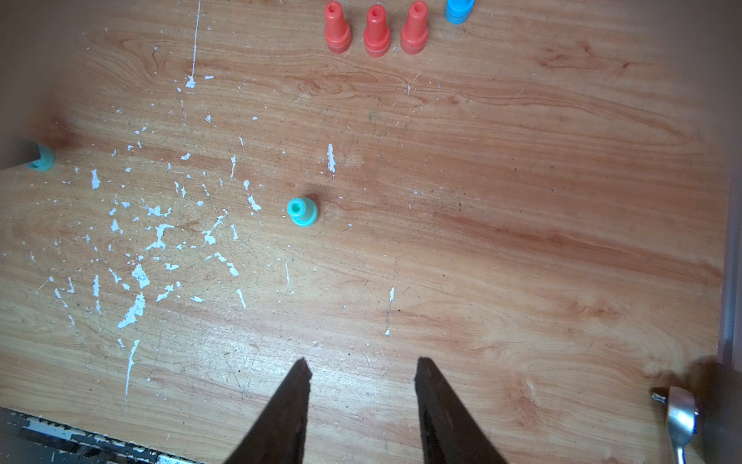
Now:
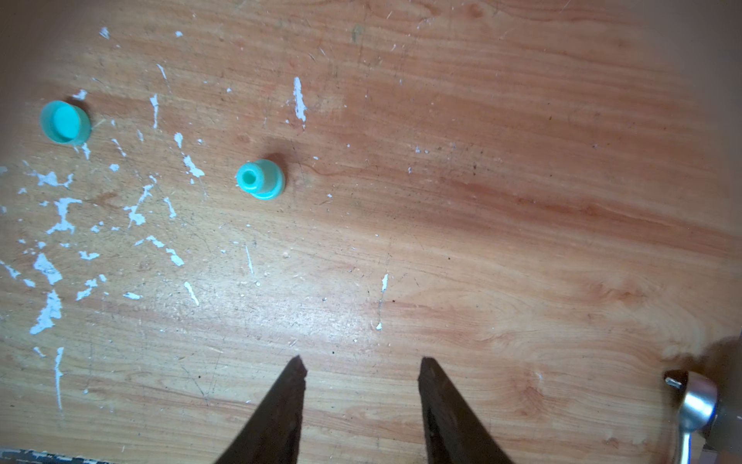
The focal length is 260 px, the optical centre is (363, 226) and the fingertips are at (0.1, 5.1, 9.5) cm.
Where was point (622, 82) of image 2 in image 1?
[568, 144]
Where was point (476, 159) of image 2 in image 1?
[461, 199]
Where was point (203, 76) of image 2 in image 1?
[268, 143]
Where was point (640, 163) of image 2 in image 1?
[592, 203]
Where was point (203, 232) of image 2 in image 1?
[256, 251]
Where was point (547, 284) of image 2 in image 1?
[528, 300]
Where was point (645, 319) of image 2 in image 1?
[621, 335]
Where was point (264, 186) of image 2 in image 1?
[305, 214]
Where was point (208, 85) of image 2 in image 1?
[270, 149]
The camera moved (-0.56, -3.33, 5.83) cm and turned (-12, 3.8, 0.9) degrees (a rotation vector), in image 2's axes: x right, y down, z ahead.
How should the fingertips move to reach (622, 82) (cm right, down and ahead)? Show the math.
In image 1: (568, 144)
Lens distortion: small
Without the rotation = (568, 144) rotated by (12, -3.8, -0.9) degrees = (557, 82)
Disparity in x = 557 - 622 = -65 px
Pixels from centre = 557 - 363 = 194 px
Depth = (focal length × move right - pixels from centre × move ahead) / disparity = (260 × (-0.56) - 194 × 5.83) / (-65) = (-145.6 - 1131.02) / (-65) = -1276.62 / (-65) = 19.6 cm
Right of the camera ≈ 19.6 cm
Down from the camera ≈ -10.0 cm
From the fingertips = (right, down, depth) - fingertips = (19.6, -10.0, 19.6) - (0.1, 5.1, 9.5) = (19.5, -15.1, 10.1) cm
Between the fingers? no
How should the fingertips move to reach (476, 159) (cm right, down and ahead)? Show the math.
In image 1: (461, 199)
Lens distortion: small
Without the rotation = (461, 199) rotated by (12, -3.8, -0.9) degrees = (445, 142)
Disparity in x = 445 - 476 = -31 px
Pixels from centre = 445 - 363 = 82 px
Depth = (focal length × move right - pixels from centre × move ahead) / disparity = (260 × (-0.56) - 82 × 5.83) / (-31) = (-145.6 - 478.06) / (-31) = -623.66 / (-31) = 20.1 cm
Right of the camera ≈ 8.8 cm
Down from the camera ≈ -4.8 cm
From the fingertips = (right, down, depth) - fingertips = (8.8, -4.8, 20.1) - (0.1, 5.1, 9.5) = (8.7, -9.9, 10.6) cm
Between the fingers? no
